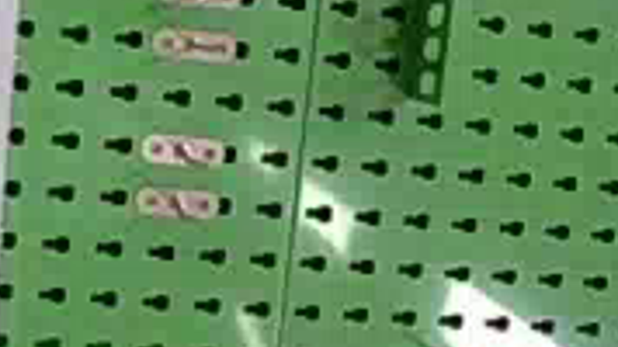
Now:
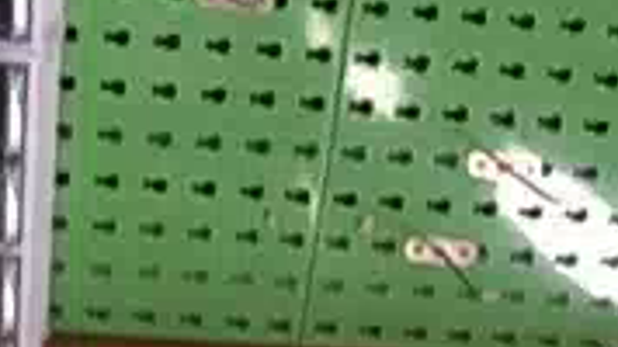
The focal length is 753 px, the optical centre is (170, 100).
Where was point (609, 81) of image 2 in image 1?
[552, 280]
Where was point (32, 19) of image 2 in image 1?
out of view
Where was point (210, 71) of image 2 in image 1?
[153, 278]
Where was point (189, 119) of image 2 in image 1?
[132, 329]
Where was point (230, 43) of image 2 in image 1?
[174, 249]
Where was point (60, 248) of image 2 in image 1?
out of view
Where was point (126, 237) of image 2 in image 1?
out of view
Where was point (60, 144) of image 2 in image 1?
out of view
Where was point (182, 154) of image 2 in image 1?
out of view
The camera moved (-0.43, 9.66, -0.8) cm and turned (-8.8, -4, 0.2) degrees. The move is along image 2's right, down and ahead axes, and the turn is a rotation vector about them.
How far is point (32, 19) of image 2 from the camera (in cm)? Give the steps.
Same point in image 1: out of view, so can't triangulate
Estimated depth: about 64.1 cm
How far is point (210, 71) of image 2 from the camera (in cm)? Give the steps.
Same point in image 1: (153, 278)
Lens distortion: small
With the camera's turn undone = (153, 278) rotated by (8.8, 4, -0.2) degrees = (206, 159)
Shift in y = 159 - 71 = 88 px
Pixels from centre = 159 - 100 = 59 px
Depth = (focal length * move down - pixels from centre * move ahead) / shift = (753 * 9.66 - 59 * (-0.8)) / 88 = (7273.98 - (-47.2)) / 88 = 7321.18 / 88 = 83.2 cm
